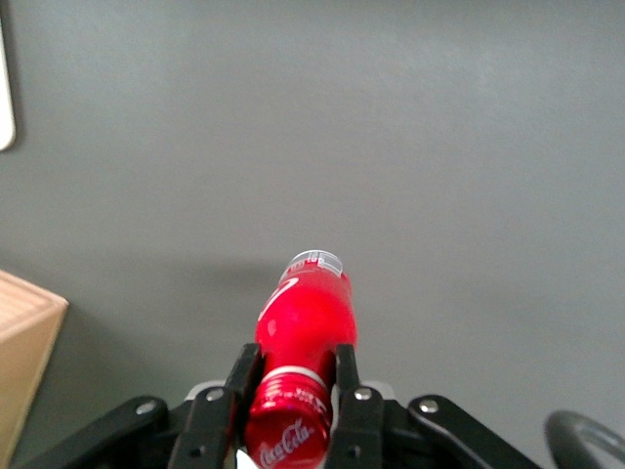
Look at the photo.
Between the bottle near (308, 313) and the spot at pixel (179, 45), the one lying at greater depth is the spot at pixel (179, 45).
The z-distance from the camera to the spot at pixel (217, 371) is 24 inches.
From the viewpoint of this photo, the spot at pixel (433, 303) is 22 inches away.
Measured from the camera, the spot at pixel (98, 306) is 23 inches away.
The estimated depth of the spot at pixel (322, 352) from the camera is 6 inches.
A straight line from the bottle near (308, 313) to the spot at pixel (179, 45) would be 19 inches long.
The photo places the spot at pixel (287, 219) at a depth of 22 inches.
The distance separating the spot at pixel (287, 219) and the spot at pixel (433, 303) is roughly 10 inches.
